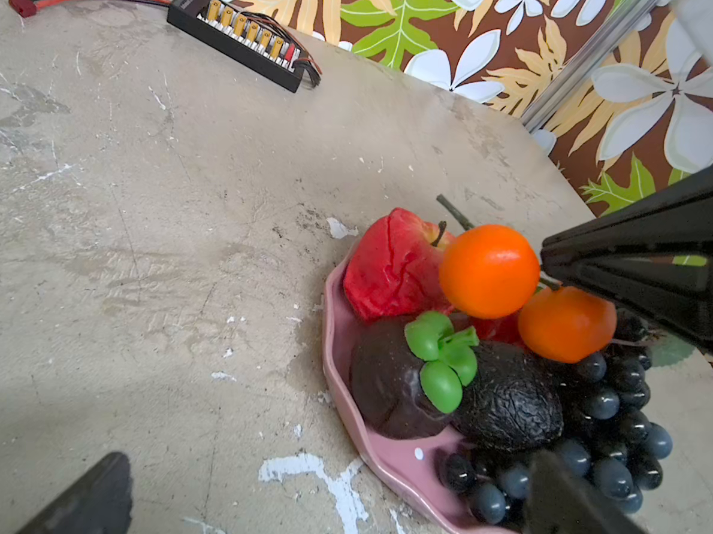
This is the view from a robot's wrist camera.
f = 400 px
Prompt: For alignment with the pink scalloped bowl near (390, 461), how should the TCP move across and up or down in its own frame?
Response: You'd move 3.3 cm right and 10.8 cm down.

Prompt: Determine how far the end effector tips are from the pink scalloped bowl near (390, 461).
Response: 14.2 cm.

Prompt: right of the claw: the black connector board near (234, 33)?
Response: No

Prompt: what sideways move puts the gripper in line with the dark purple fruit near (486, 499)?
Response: 8.2 cm right, roughly.

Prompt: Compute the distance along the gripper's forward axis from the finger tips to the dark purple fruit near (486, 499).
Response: Approx. 7.1 cm.

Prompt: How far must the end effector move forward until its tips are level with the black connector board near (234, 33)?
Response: It's 40.0 cm.

